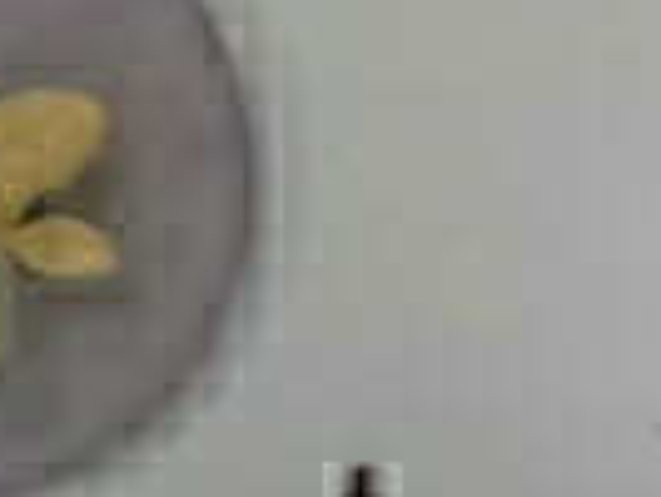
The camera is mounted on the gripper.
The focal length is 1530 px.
Query: What distance is the white table near (643, 156) from the camera at, in centimetres?
Result: 55.7
